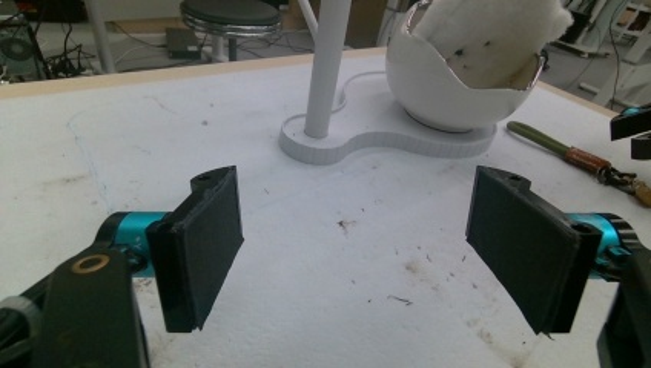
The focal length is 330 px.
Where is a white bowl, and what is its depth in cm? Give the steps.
Position in the image: (455, 108)
Edges: (390, 43), (516, 108)
Size in pixels = √((516 − 390)² + (108 − 43)²) = 142 px
True size ≈ 12.3 cm
Distance = focal length × true size ÷ size in pixels = 330 × 12.3 ÷ 142 = 28.6 cm
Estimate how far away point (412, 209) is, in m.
0.245
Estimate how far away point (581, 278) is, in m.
0.070
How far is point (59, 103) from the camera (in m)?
0.276
